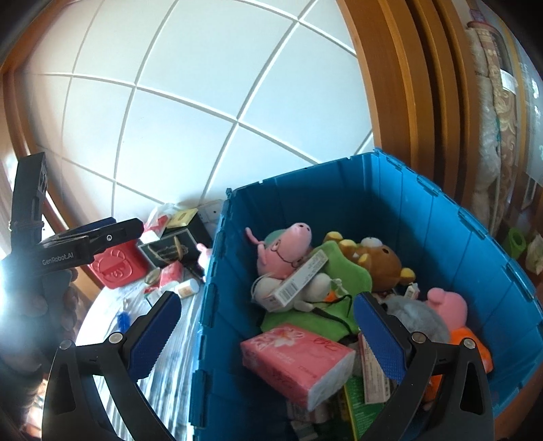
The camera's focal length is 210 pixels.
Of point [346, 242] and point [272, 68], the lower depth value goes to point [346, 242].
Comparing point [389, 310] and point [279, 85], the more distant object is point [279, 85].
The distance between the camera and point [380, 224] comes out to 51.7 centimetres.
Between point [358, 251] and point [117, 218], the one lying at greater depth is point [117, 218].
